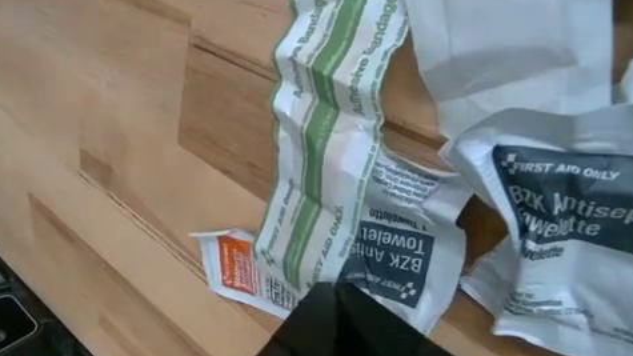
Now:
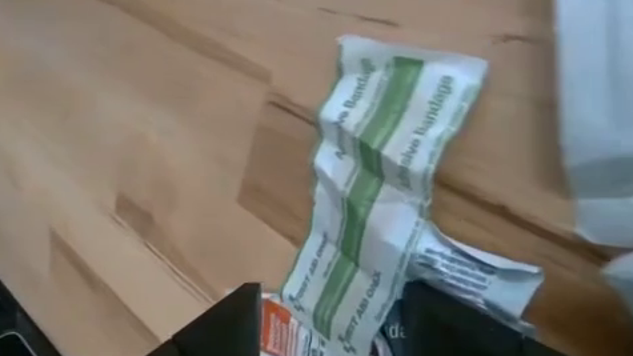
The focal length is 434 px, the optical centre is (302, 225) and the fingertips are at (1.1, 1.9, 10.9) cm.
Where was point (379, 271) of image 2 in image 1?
[340, 206]
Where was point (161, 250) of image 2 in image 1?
[122, 198]
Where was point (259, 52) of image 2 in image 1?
out of view
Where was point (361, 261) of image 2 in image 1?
[323, 199]
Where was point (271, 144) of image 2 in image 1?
[197, 85]
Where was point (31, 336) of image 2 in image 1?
[24, 298]
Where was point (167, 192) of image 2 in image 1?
[120, 143]
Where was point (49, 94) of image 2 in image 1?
[11, 60]
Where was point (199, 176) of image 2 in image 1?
[148, 124]
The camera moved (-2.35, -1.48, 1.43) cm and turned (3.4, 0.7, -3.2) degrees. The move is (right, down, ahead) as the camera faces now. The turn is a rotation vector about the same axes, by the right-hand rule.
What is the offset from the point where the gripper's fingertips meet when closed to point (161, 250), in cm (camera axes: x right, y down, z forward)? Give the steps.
In image 1: (122, 198)
Lens distortion: small
Corrected for the turn = (122, 198) rotated by (-3.4, -0.7, 3.2) degrees = (117, 214)
Disparity in x = 117 - 161 = -44 px
Pixels from centre = 117 - 302 = -185 px
Depth = (focal length * move right - pixels from centre * move ahead) / disparity = (434 * (-2.35) - (-185) * 1.43) / (-44) = (-1019.9 - (-264.55)) / (-44) = -755.35 / (-44) = 17.2 cm
Right of the camera = (x - centre x) * depth / focal length = (161 - 302) * 17.2 / 434 = -5.6 cm
Down from the camera = (y - centre y) * depth / focal length = (250 - 225) * 17.2 / 434 = 1.0 cm
Offset = (right, down, depth) - fingertips = (-5.6, 1.0, 17.2) - (1.1, 1.9, 10.9) = (-6.7, -0.9, 6.3) cm
Is that point where the fingertips would close? no
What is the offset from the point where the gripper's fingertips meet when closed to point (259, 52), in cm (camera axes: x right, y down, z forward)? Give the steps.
In image 1: out of view, so can't triangulate
Depth by eye ≈ 11.9 cm
Right of the camera = (x - centre x) * depth / focal length = (259 - 302) * 11.9 / 434 = -1.2 cm
Down from the camera = (y - centre y) * depth / focal length = (52 - 225) * 11.9 / 434 = -4.7 cm
Offset = (right, down, depth) - fingertips = (-1.2, -4.7, 11.9) - (1.1, 1.9, 10.9) = (-2.3, -6.6, 1.0) cm
Is that point where the fingertips would close? no
